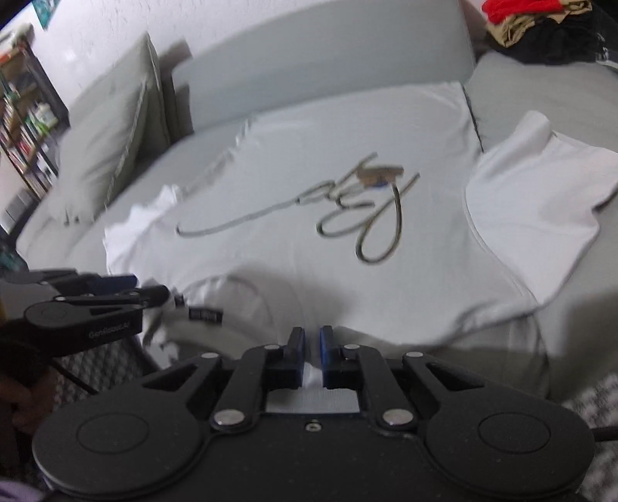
(1) Depth estimate for the point at (190, 453), please.
Solution: 43 mm.
(2) camera to the point at (317, 191) distance pls
Solution: 304 mm.
(3) the depth at the point at (288, 418)?
Solution: 58 mm.
(4) Does the point at (314, 199) appear closer to the camera than the point at (125, 157) in this picture? Reply YES or NO.
Solution: YES.
(5) Give me the depth of the point at (129, 153).
Solution: 652 mm.
(6) Find the real distance, not the image one, between the point at (190, 453) and the point at (204, 39).
Solution: 1037 mm.
